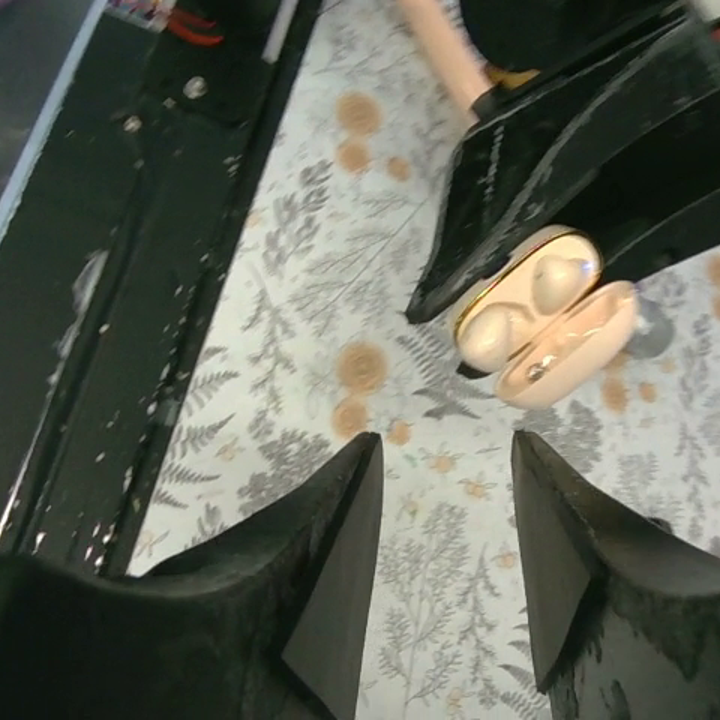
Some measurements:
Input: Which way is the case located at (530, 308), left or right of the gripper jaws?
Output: Right, I think.
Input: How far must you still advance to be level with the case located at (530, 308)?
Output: The case located at (530, 308): 0.061 metres.
